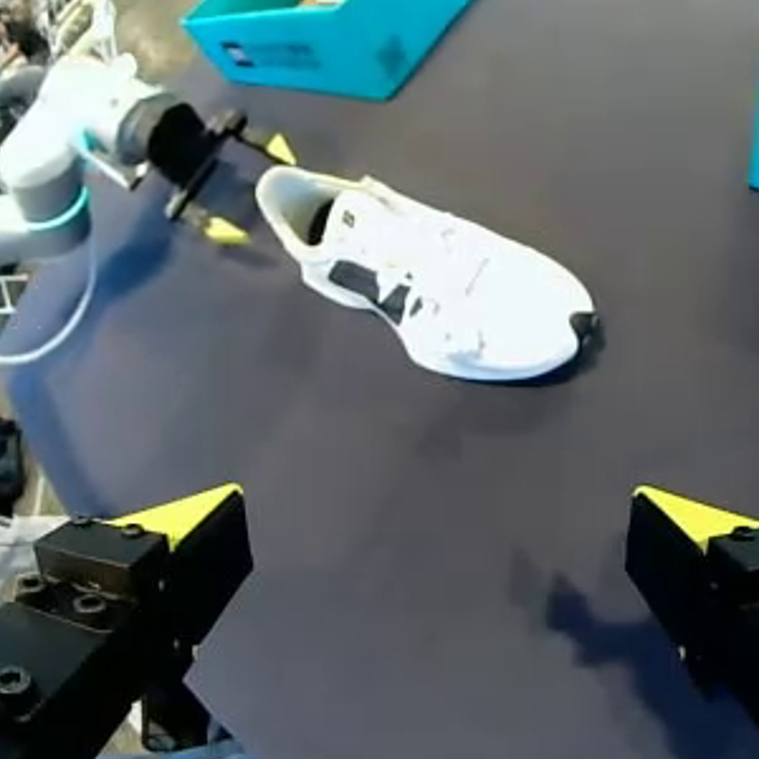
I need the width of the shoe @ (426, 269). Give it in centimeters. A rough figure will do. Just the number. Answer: 10
